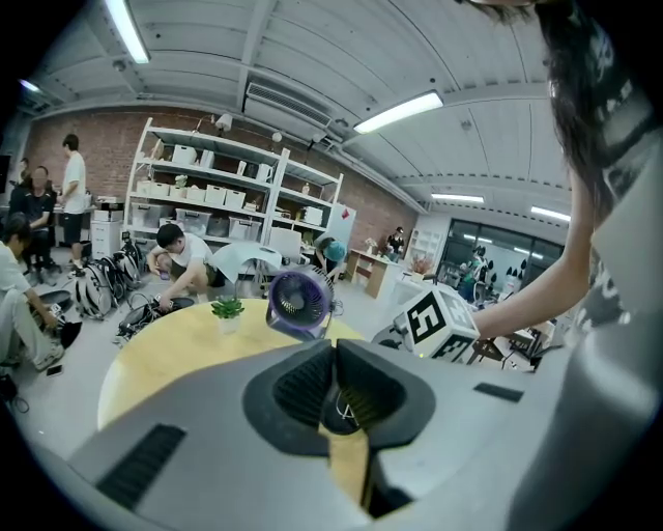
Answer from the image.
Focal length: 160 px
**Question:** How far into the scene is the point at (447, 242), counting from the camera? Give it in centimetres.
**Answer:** The depth is 439 cm.

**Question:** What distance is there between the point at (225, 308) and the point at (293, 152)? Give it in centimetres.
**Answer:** Around 304 cm.

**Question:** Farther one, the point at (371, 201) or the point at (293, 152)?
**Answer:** The point at (371, 201) is the more distant one.

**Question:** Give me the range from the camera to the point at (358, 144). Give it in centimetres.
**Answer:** Roughly 270 cm from the viewpoint.

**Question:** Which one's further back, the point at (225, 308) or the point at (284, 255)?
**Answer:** The point at (284, 255), it's more distant.

